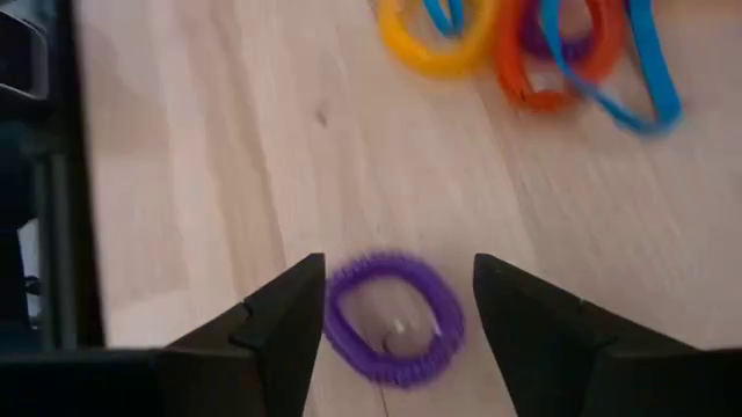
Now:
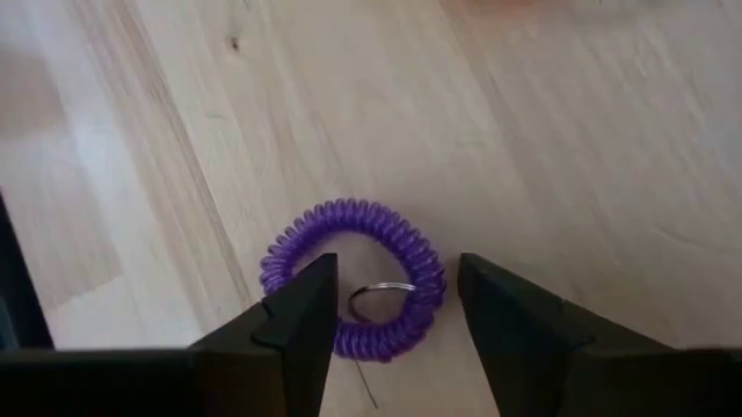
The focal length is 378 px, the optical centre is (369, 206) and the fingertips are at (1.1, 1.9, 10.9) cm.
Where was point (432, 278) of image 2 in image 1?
[454, 323]
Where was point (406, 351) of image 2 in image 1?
[426, 383]
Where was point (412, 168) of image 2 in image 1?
[448, 228]
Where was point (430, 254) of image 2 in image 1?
[456, 304]
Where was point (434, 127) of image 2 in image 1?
[469, 201]
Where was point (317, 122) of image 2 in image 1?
[377, 183]
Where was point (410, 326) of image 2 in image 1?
[432, 362]
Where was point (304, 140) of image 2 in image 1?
[365, 196]
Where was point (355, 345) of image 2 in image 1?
[381, 371]
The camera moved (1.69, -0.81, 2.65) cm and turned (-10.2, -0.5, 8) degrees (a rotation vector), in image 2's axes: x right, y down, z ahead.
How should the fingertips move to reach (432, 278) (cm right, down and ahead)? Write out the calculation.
Match in image 1: (454, 323)
Lens distortion: small
Corrected for the turn = (454, 323) rotated by (10.2, 0.5, -8) degrees = (465, 240)
Parallax in y = 240 − 278 = -38 px
Pixels from centre = 240 − 206 = 34 px
Depth = (focal length × move down − pixels from centre × move ahead) / parallax = (378 × (-0.81) − 34 × 2.65) / (-38) = (-306.18 − 90.1) / (-38) = -396.28 / (-38) = 10.4 cm
Right of the camera = (x − centre x) × depth / focal length = (432 − 369) × 10.4 / 378 = 1.7 cm
Down from the camera = (y − centre y) × depth / focal length = (278 − 206) × 10.4 / 378 = 2.0 cm
Offset = (right, down, depth) − fingertips = (1.7, 2.0, 10.4) − (1.1, 1.9, 10.9) = (0.6, 0.1, -0.5) cm
Is that point where the fingertips would close? yes
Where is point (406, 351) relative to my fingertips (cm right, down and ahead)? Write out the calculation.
Match in image 1: (426, 383)
Lens distortion: small
Corrected for the turn = (426, 383) rotated by (10.2, 0.5, -8) degrees = (444, 298)
Parallax in y = 298 − 351 = -53 px
Pixels from centre = 298 − 206 = 92 px
Depth = (focal length × move down − pixels from centre × move ahead) / parallax = (378 × (-0.81) − 92 × 2.65) / (-53) = (-306.18 − 243.8) / (-53) = -549.98 / (-53) = 10.4 cm
Right of the camera = (x − centre x) × depth / focal length = (406 − 369) × 10.4 / 378 = 1.0 cm
Down from the camera = (y − centre y) × depth / focal length = (351 − 206) × 10.4 / 378 = 4.0 cm
Offset = (right, down, depth) − fingertips = (1.0, 4.0, 10.4) − (1.1, 1.9, 10.9) = (-0.1, 2.1, -0.5) cm
Is that point where the fingertips would close? no
